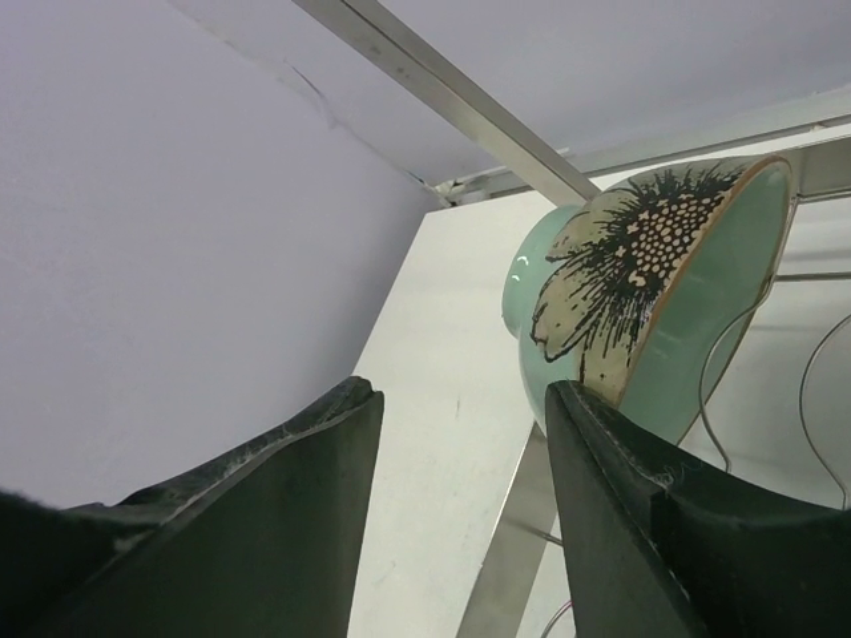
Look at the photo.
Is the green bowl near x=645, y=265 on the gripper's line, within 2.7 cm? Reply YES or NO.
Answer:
NO
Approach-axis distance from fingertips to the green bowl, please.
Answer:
Roughly 1.6 cm ahead of the tips.
